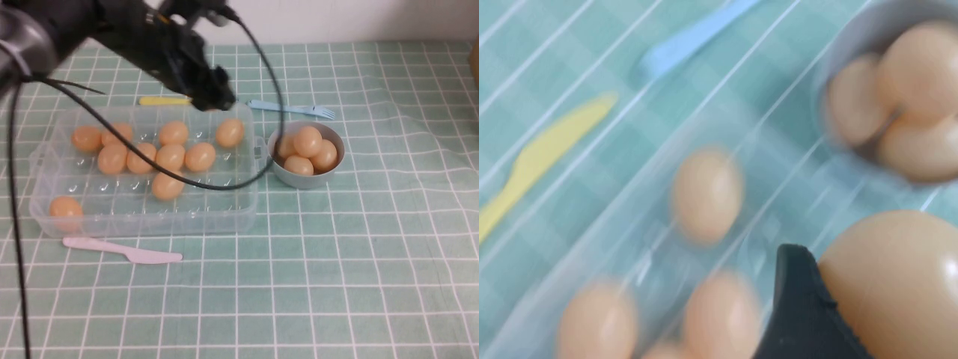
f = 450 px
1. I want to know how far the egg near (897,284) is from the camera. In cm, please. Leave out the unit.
10.4
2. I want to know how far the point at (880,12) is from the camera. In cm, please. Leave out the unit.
29.3
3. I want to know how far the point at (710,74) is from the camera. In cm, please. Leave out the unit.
33.1
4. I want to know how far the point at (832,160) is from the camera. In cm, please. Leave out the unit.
30.8
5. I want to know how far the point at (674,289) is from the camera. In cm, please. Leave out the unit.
29.3
